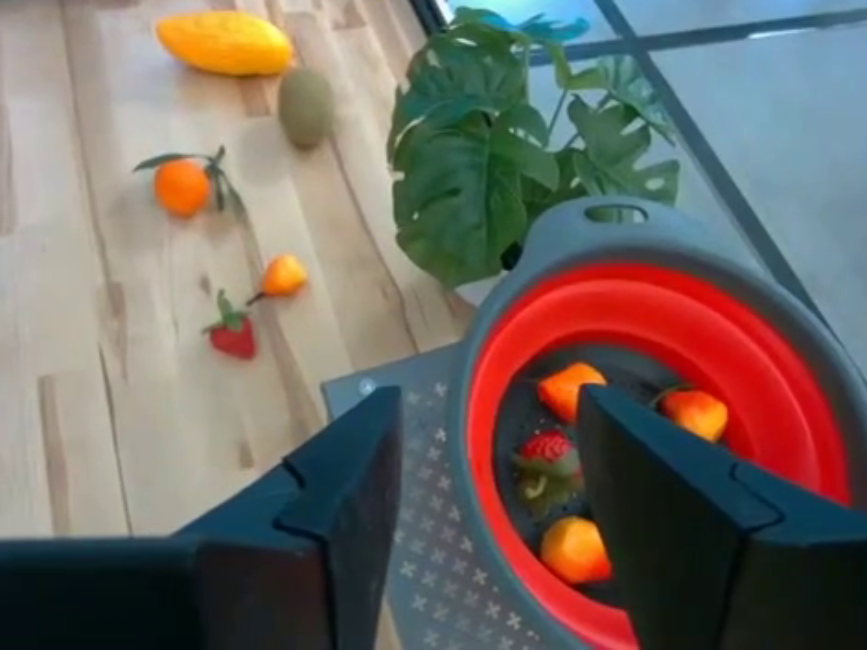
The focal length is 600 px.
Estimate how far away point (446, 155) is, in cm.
33.4
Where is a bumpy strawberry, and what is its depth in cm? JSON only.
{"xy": [545, 459], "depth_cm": 28.6}
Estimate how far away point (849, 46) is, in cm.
229.4
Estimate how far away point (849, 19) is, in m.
2.374
